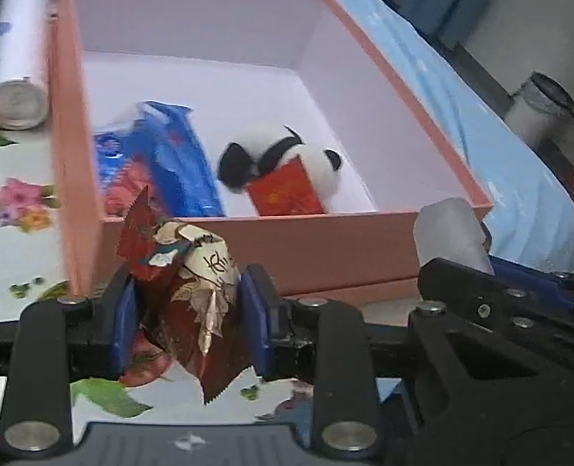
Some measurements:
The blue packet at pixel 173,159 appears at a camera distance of 39.0 cm.
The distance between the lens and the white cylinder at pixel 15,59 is 40.5 cm.
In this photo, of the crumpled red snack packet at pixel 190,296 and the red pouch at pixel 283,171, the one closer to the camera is the crumpled red snack packet.
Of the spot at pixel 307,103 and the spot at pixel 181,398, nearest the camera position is the spot at pixel 181,398.
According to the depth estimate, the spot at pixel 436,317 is 10.8 cm from the camera.
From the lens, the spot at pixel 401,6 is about 234.8 cm away.
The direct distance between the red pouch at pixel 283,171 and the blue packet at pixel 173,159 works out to 9.5 cm.
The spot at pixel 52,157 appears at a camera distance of 43.1 cm.
